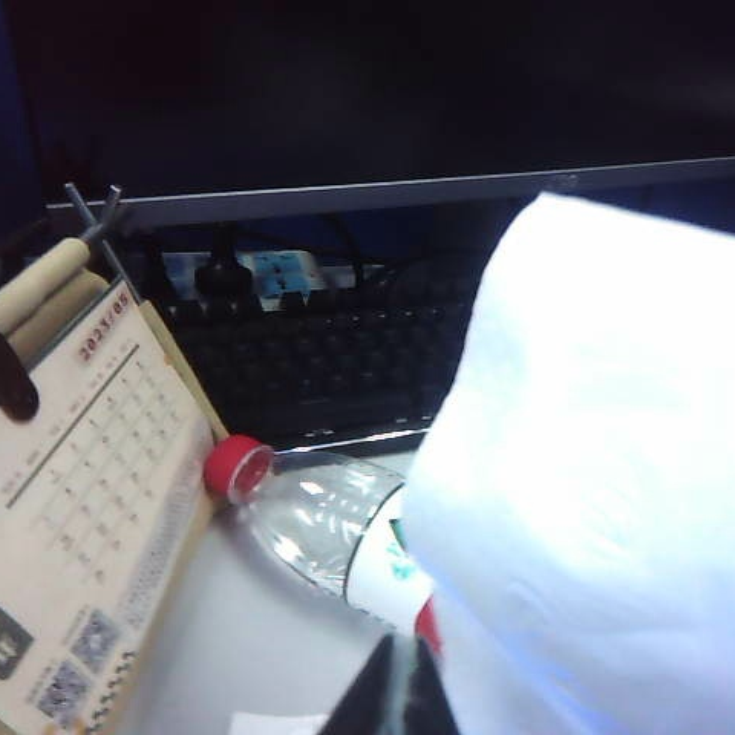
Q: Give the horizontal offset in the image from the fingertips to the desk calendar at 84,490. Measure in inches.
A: 5.6 inches left
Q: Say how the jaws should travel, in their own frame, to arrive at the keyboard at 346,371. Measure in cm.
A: 7.2 centimeters left, 13.4 centimeters down, 31.7 centimeters forward
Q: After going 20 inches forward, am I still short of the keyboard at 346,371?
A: No
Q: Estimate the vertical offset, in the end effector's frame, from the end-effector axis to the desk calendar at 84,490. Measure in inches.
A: 3.7 inches down
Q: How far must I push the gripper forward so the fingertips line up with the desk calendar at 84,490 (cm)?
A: 14.8 centimeters
